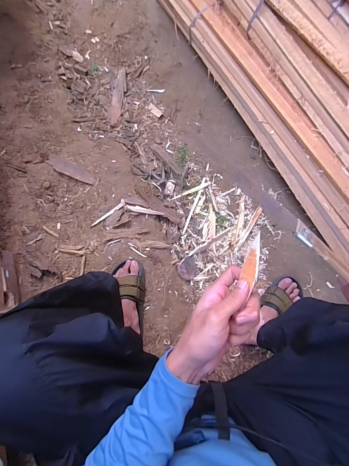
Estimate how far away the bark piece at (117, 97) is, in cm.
100.0
